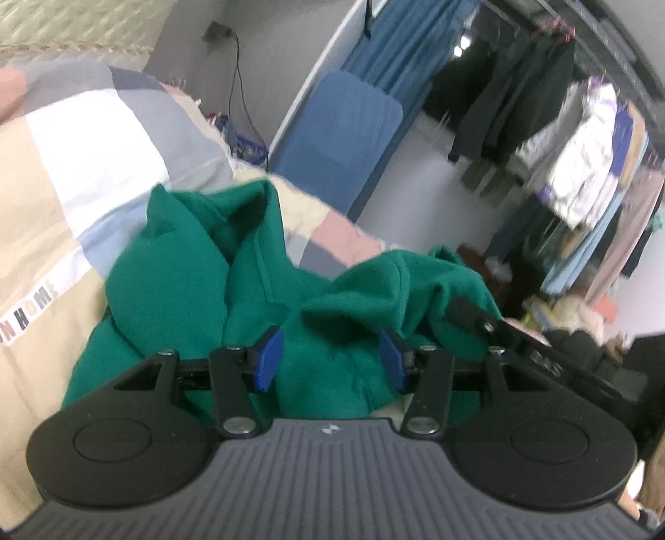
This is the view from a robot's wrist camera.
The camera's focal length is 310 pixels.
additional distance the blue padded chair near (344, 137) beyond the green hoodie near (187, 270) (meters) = 0.94
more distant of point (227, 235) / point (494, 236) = point (494, 236)
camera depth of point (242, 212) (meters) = 0.30
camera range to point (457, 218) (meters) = 2.26
